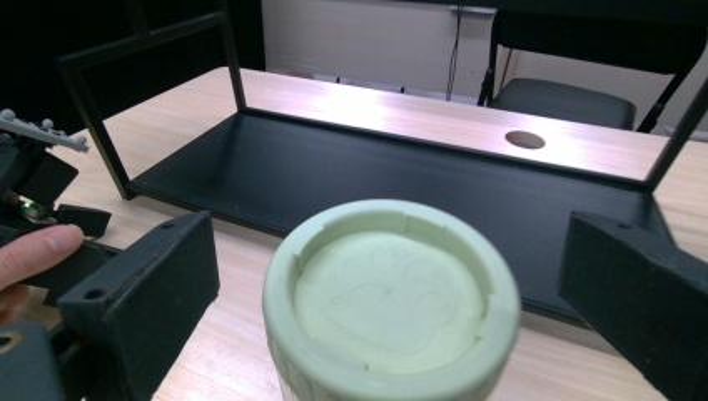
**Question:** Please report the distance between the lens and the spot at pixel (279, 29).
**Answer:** 71.8 inches

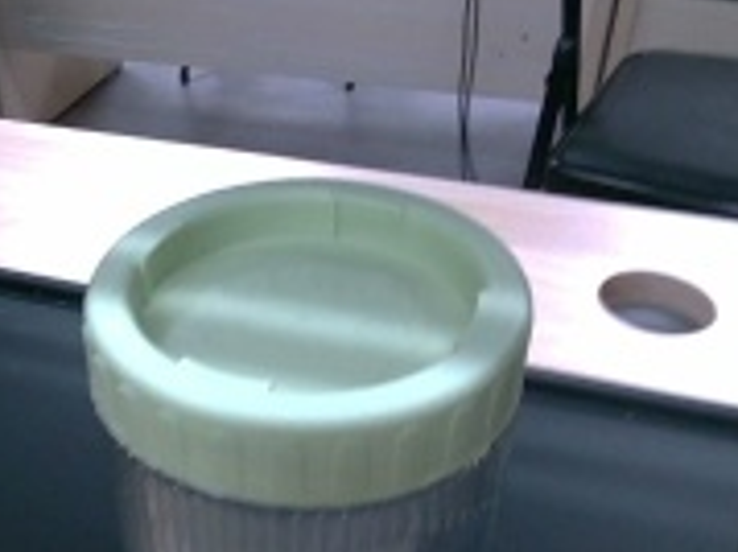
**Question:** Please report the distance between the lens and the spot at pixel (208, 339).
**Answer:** 6.2 inches

